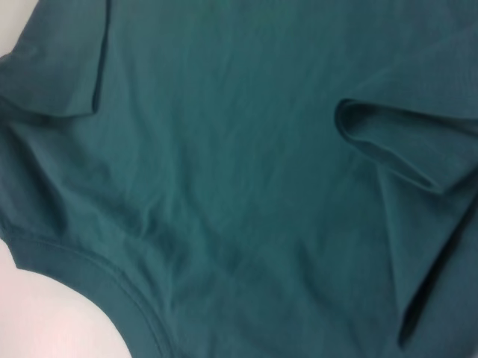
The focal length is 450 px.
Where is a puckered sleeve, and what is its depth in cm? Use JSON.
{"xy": [404, 142], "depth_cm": 22.3}
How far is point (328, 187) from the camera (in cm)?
24.4
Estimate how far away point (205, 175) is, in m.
0.295
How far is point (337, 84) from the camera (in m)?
0.259
